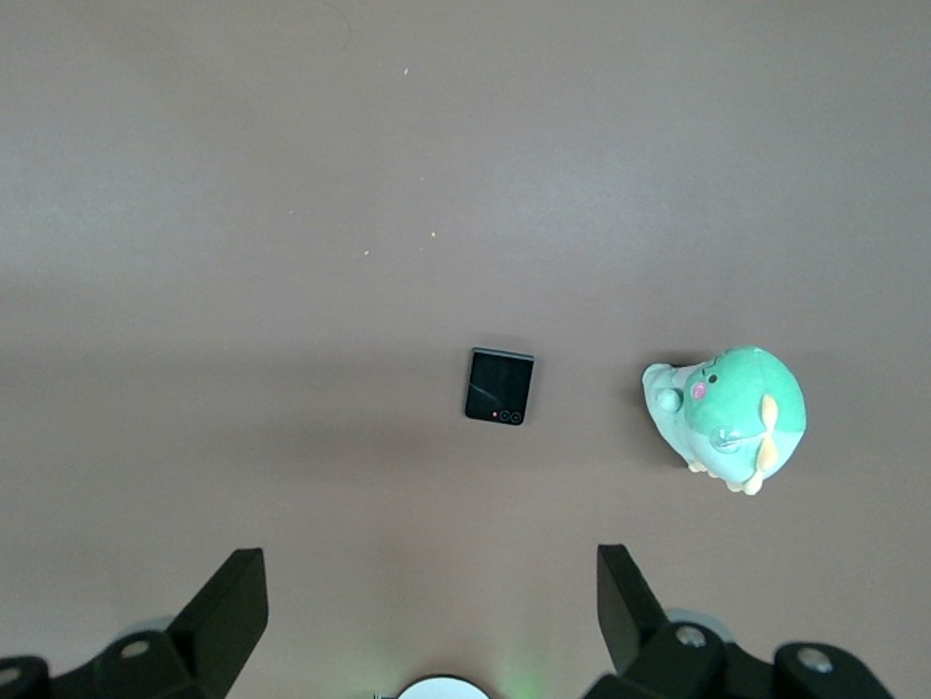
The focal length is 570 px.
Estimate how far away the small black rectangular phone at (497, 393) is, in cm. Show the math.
Actual size ~ 8.3 cm
Opposite edges: (494, 421), (503, 351)
Size in the image = sqrt((503 - 494)**2 + (421 - 351)**2) = 71 px
Distance from the camera = focal length * actual size / size in the image = 570 * 8.3 / 71 = 66.6 cm
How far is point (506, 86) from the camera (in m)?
0.62
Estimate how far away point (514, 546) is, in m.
0.70
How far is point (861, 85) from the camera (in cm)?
60.2
